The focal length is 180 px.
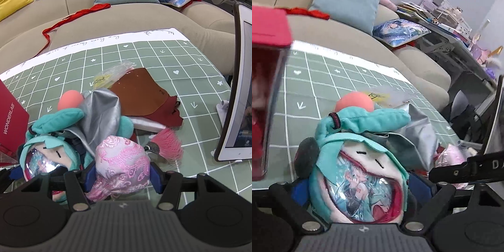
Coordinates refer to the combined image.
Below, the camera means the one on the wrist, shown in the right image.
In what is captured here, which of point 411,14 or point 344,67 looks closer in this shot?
point 344,67

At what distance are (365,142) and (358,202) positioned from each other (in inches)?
1.74

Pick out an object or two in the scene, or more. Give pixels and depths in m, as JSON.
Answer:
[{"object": "green grid mat", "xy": [325, 77], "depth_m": 0.312}]

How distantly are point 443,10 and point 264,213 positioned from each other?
1810mm

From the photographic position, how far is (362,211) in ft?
0.347

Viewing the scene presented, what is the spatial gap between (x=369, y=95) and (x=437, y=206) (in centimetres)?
23.3

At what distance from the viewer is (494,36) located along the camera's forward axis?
1595 millimetres

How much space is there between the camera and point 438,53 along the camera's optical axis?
1268mm

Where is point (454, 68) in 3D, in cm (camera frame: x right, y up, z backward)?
(81.6, 60.9, -168.1)

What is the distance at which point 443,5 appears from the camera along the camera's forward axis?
132.0 centimetres

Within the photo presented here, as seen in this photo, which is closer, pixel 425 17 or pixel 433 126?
pixel 433 126

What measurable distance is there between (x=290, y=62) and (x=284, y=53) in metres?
0.270

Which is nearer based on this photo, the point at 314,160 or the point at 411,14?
the point at 314,160

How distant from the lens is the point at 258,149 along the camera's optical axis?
0.330 feet

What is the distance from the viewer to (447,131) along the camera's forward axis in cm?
42.9

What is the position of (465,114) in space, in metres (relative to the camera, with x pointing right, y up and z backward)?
(0.495, 0.070, -0.904)

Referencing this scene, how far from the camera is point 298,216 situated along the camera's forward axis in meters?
0.060

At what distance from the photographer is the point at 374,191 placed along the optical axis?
0.116 m
